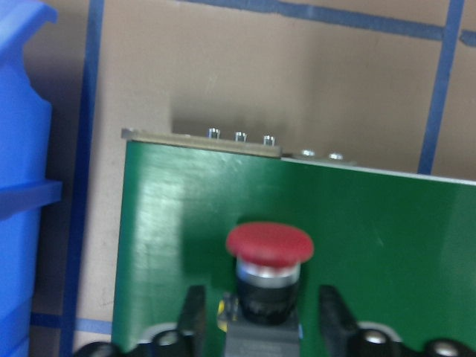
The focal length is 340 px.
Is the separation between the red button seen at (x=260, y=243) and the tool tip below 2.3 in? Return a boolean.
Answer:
true
